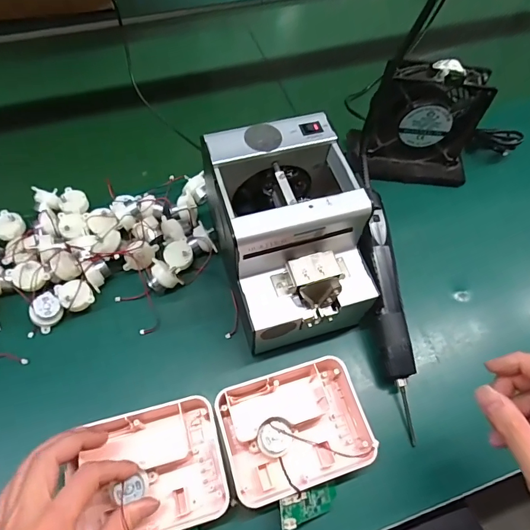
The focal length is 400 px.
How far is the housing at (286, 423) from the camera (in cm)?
37.8
